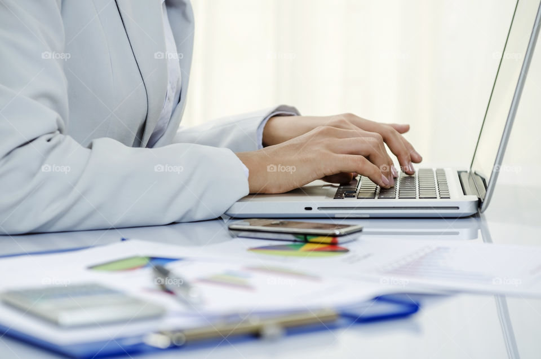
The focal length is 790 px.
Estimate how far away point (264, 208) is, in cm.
75.5
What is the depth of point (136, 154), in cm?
72.2
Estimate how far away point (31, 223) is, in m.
0.677
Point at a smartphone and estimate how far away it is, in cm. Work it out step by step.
Location: (294, 231)
Edge pixels: (229, 227), (362, 230)
Size in the image = sqrt((362 - 229)**2 + (230 - 227)**2) = 133 px
Real size ~ 10.5 cm
Distance from the camera = focal length * real size / size in the image = 790 * 10.5 / 133 = 62.4 cm
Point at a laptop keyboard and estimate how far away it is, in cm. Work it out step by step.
Location: (400, 187)
Edge pixels: (336, 192), (447, 183)
Size in the image = sqrt((447 - 336)**2 + (192 - 183)**2) = 111 px
Real size ~ 11.8 cm
Distance from the camera = focal length * real size / size in the image = 790 * 11.8 / 111 = 84.0 cm
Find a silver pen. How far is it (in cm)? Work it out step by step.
Location: (177, 285)
Edge pixels: (152, 267), (201, 302)
Size in the image = sqrt((201 - 152)**2 + (302 - 267)**2) = 60 px
Real size ~ 3.7 cm
Distance from the camera = focal length * real size / size in the image = 790 * 3.7 / 60 = 48.7 cm
